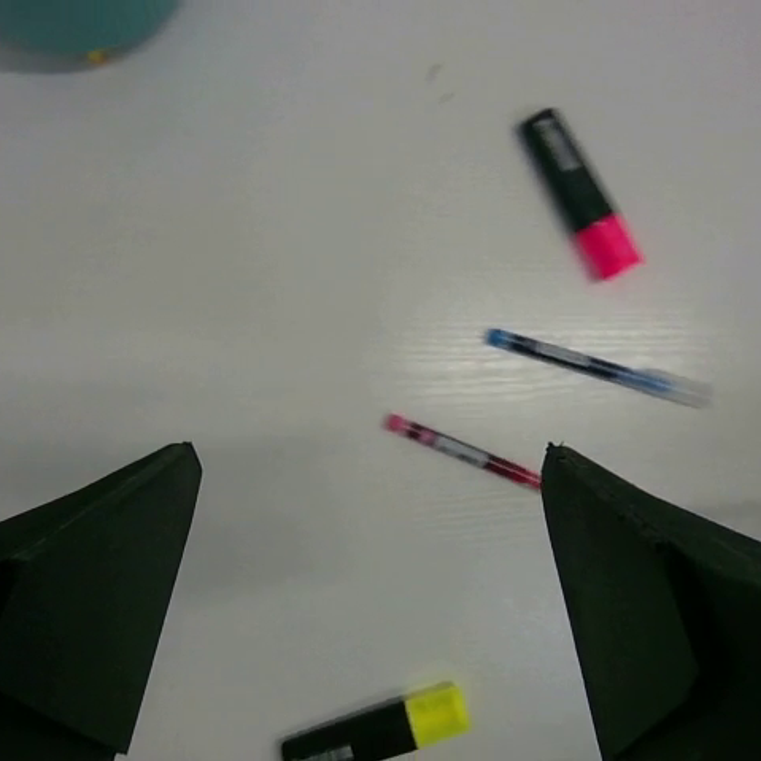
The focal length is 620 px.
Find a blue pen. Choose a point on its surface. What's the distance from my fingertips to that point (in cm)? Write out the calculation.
Where the fingertips would meet: pixel (363, 459), depth ≈ 14.9 cm
Blue pen: pixel (663, 385), depth ≈ 37.5 cm
Forward = object depth - fingertip depth = 37.5 - 14.9 = 22.6 cm
Right of the fingertips ≈ 17.1 cm
Down from the fingertips ≈ -1.6 cm
Straight-line distance = √(forward² + right² + down²) = √(22.6² + 17.1² + (-1.6)²) = 28.4 cm
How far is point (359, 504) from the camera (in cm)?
35.4
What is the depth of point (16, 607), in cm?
7.9
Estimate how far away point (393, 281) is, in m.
0.357
